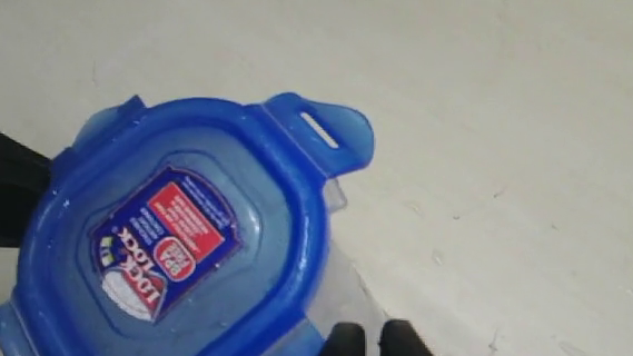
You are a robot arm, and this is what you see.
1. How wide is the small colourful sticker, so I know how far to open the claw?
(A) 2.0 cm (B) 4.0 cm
(B) 4.0 cm
